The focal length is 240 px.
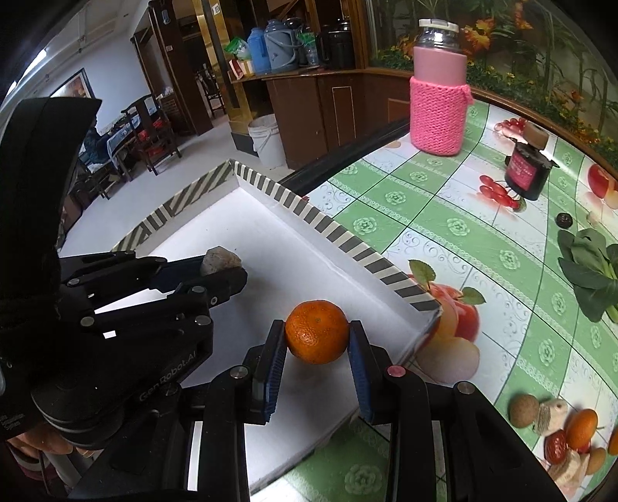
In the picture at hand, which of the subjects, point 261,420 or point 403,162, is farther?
point 403,162

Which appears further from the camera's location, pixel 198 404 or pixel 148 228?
pixel 148 228

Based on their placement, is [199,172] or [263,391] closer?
[263,391]

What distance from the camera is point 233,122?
1.81 m

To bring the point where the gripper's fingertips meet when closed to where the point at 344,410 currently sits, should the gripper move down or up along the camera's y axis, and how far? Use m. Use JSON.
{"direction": "down", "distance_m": 0.046}

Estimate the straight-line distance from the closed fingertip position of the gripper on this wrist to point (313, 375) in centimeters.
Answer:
2.9

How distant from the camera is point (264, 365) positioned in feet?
0.28

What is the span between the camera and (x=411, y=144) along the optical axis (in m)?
0.28

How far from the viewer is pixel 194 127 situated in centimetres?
273.5

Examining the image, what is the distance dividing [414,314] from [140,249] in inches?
9.38

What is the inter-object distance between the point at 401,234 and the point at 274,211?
0.11 m

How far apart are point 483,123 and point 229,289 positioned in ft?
1.49

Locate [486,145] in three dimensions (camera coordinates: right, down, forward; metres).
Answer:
(0.278, -0.196, 0.274)

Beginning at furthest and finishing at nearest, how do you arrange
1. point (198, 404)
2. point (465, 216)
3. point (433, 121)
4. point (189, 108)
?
point (189, 108)
point (433, 121)
point (465, 216)
point (198, 404)

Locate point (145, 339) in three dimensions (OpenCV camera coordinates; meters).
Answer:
(-0.063, 0.027, 0.068)

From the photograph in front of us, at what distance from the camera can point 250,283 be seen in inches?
6.70

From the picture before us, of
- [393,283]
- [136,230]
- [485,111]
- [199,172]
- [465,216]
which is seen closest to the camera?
[393,283]

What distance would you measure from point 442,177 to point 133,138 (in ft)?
11.45

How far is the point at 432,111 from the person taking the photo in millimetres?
213

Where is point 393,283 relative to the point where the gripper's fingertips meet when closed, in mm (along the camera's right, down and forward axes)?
(44, -26, 5)

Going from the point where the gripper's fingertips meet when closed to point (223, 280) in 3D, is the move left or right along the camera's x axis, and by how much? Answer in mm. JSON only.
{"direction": "left", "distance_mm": 56}

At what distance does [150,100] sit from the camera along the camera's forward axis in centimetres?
210.4

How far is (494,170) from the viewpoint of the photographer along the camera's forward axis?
0.767 feet

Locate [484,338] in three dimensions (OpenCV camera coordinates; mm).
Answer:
(116, 50, 128)

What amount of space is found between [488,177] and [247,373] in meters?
0.32

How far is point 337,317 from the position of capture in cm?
11.3

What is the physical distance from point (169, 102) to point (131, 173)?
1231mm
